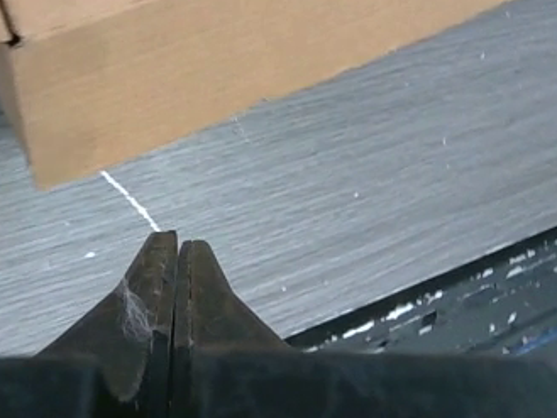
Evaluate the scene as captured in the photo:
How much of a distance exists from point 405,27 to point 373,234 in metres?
0.110

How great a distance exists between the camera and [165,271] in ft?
0.384

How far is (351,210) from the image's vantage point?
30.6 cm

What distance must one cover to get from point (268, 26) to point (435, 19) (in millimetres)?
83

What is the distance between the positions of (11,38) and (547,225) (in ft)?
1.089

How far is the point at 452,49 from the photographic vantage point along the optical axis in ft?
1.028

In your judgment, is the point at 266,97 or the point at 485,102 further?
the point at 485,102

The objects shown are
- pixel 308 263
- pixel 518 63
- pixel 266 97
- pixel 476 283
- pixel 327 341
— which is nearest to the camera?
pixel 266 97

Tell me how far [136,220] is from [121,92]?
80mm

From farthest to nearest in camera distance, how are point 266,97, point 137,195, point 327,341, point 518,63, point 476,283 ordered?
point 476,283 → point 518,63 → point 327,341 → point 137,195 → point 266,97

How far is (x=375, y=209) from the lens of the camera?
1.032ft

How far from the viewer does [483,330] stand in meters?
0.389

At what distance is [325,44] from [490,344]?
24.4cm

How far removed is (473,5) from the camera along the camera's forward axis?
10.12 inches

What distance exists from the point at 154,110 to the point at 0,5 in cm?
5.9

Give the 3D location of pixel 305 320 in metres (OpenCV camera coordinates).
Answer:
(0.011, 0.050, 0.310)

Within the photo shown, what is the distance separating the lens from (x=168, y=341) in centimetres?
8.7

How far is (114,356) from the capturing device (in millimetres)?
80

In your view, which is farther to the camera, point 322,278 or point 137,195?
point 322,278

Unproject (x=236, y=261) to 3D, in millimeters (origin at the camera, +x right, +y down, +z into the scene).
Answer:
(-18, 21, 277)

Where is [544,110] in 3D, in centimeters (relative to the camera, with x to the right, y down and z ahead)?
(13.6, -5.2, 36.4)

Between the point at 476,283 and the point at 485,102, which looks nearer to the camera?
the point at 485,102

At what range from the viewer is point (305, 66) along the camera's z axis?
219 mm
